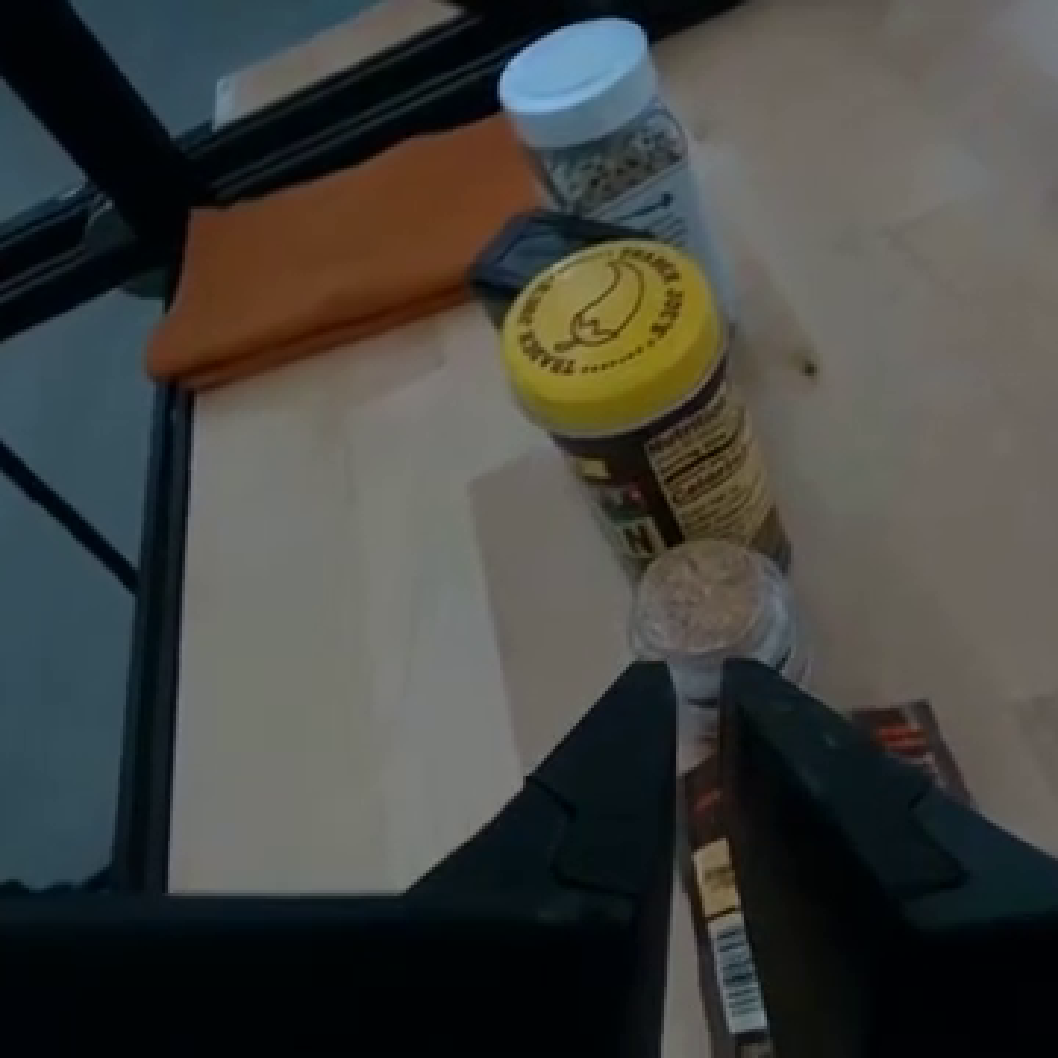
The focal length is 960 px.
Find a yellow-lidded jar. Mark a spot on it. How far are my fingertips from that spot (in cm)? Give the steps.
Where the fingertips would meet: pixel (692, 696), depth ≈ 10.9 cm
Yellow-lidded jar: pixel (609, 327), depth ≈ 20.2 cm
Ahead = object depth - fingertip depth = 20.2 - 10.9 = 9.3 cm
Right of the fingertips ≈ -0.8 cm
Down from the fingertips ≈ -6.2 cm
Distance = √(ahead² + right² + down²) = √(9.3² + (-0.8)² + (-6.2)²) = 11.2 cm
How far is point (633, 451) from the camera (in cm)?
21.0
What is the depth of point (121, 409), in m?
1.737
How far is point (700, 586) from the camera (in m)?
0.219
